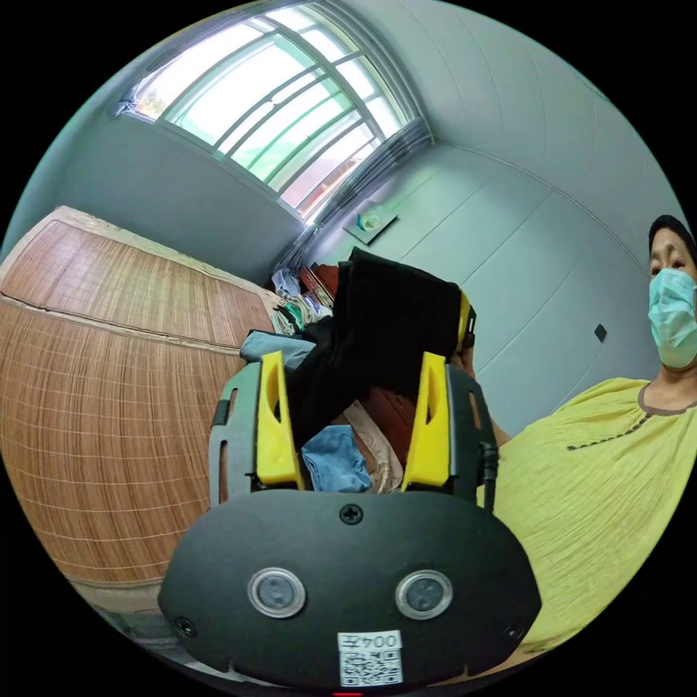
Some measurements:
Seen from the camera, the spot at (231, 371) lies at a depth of 63.2 cm.
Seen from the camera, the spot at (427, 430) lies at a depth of 7.5 cm.
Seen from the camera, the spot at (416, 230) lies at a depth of 141.5 cm.
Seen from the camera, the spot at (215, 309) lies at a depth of 73.8 cm.
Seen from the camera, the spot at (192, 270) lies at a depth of 73.9 cm.
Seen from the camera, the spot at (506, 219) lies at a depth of 99.5 cm.
